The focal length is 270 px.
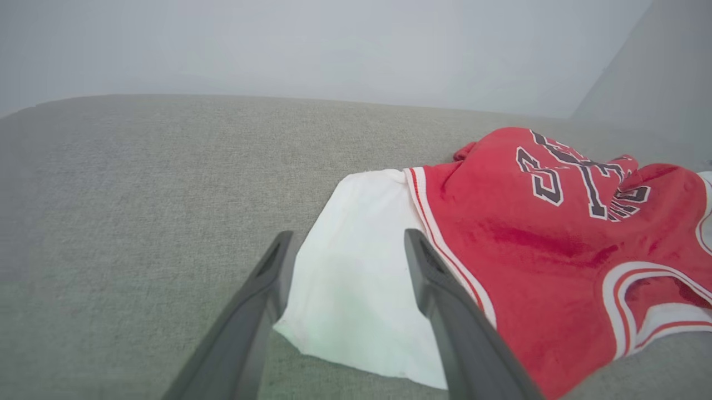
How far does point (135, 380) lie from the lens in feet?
0.43

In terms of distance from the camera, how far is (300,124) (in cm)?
28.2

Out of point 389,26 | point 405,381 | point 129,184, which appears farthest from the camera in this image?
point 389,26

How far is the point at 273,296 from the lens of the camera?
77mm

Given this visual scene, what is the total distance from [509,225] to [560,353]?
83mm

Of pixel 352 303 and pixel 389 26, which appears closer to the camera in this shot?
pixel 352 303

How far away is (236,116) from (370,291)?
22.3 cm

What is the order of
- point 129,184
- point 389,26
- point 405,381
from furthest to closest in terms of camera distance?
point 389,26, point 129,184, point 405,381

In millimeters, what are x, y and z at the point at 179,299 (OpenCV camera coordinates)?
(-101, 62, 157)

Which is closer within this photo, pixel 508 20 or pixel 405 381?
pixel 405 381

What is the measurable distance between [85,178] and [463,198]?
299mm

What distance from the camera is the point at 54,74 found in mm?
391

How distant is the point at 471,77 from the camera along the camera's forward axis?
21.21 inches

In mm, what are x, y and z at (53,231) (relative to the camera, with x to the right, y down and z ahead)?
(-205, 27, 178)

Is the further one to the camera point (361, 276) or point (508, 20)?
point (508, 20)

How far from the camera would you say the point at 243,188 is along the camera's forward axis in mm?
216

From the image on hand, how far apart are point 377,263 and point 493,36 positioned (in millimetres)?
508

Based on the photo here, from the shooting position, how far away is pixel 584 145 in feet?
1.08

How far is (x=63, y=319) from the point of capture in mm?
143

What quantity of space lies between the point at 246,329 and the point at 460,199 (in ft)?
0.60

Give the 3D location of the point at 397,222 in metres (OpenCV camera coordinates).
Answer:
(0.032, 0.022, 0.203)

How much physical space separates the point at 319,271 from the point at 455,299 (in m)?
0.12

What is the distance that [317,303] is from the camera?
0.536ft
